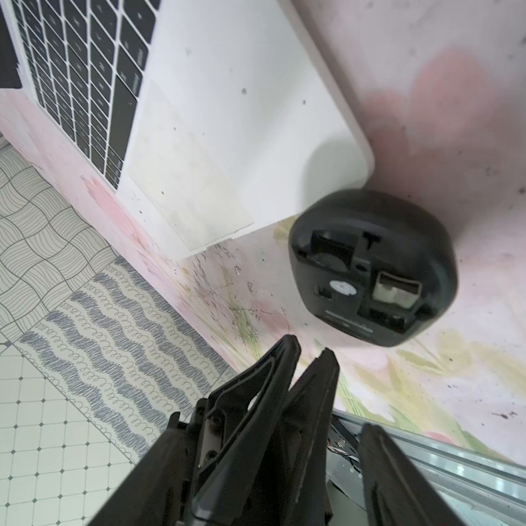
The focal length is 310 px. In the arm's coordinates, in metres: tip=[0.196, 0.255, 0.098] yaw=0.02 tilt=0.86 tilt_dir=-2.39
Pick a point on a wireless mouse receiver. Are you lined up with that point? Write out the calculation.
Wireless mouse receiver: at (397, 288)
Where the gripper would land if lowered vertically: (367, 312)
Error right in the picture ≈ 0.004 m
Error up in the picture ≈ 0.023 m
Picture right, in the arm's axes = (cos(yaw), sin(yaw)) = (cos(0.02), sin(0.02)) = (1.000, 0.020)
Picture up, in the arm's axes = (-sin(yaw), cos(yaw)) = (-0.020, 1.000)
Move = error right × picture right + error up × picture up = 0.004 × (1.000, 0.020) + 0.023 × (-0.020, 1.000) = (0.004, 0.023) m
New position = tip + move = (0.196, 0.255) + (0.004, 0.023) = (0.200, 0.278) m
Length of the move = √(0.004² + 0.023²) = 0.023 m
Lined up (within 0.02 m)? 0.023 ≥ 0.02, so no
